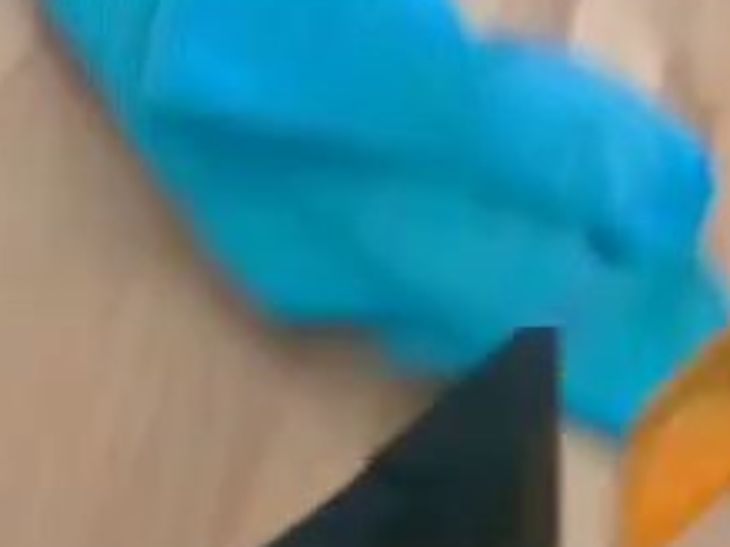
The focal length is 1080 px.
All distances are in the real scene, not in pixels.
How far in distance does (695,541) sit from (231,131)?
0.157 meters

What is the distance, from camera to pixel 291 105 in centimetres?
24.7

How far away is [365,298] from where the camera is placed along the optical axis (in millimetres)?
255

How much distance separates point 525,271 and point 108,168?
0.348 feet

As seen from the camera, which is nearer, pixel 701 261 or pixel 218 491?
pixel 218 491

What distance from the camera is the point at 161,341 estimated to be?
26.4 centimetres

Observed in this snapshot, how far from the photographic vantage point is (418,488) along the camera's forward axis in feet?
0.237

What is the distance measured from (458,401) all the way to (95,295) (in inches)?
7.49

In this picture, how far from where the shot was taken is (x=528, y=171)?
0.249m

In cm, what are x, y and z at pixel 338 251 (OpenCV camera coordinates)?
(-0.5, -0.5, 25.4)

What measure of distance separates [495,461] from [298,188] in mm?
183

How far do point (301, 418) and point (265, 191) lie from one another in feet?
0.177

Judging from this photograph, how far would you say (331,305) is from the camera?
0.258 metres

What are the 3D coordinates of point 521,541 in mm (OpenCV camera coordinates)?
(12, 20, 80)

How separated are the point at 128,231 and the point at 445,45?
0.090 metres

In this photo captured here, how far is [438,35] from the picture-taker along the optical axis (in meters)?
0.245

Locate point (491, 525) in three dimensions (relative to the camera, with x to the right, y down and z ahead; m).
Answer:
(0.008, 0.015, 0.068)

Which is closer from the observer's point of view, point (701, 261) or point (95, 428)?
point (95, 428)

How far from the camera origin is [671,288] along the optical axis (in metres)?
0.282

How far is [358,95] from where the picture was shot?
24.5 centimetres
